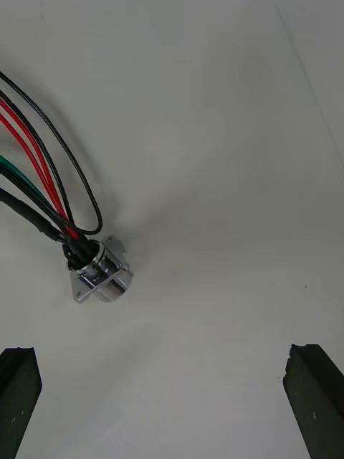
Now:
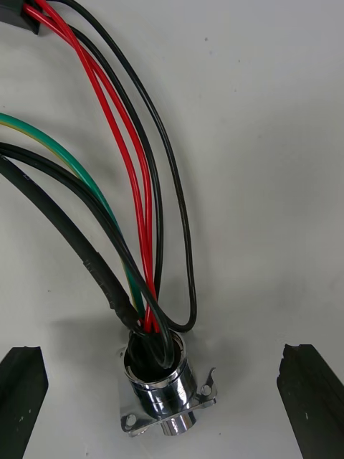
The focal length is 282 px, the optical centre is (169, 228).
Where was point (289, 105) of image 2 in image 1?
[125, 64]
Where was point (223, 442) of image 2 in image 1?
[162, 308]
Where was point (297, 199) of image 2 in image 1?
[153, 131]
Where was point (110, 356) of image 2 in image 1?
[66, 273]
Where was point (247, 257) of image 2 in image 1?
[133, 182]
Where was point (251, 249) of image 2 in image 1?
[134, 176]
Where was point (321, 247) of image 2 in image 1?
[183, 160]
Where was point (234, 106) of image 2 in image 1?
[85, 77]
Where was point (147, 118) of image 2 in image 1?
[27, 104]
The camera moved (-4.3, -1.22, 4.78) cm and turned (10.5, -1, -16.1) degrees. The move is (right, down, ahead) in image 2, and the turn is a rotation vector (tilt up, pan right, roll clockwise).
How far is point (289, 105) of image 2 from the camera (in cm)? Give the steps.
Match in image 1: (125, 64)
Lens distortion: small
With the camera's turn undone = (125, 64) rotated by (-10.5, 1, 16.1) degrees = (170, 122)
Parallax in x = 170 - 289 = -119 px
Pixels from centre = 170 - 169 = 1 px
Depth = (focal length * move right - pixels from centre * move ahead) / parallax = (282 * (-4.3) - 1 * 4.78) / (-119) = (-1212.6 - 4.78) / (-119) = -1217.38 / (-119) = 10.2 cm
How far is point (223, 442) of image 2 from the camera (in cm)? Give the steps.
Match in image 1: (162, 308)
Lens distortion: too large to triangulate
Estimated depth: about 11.9 cm
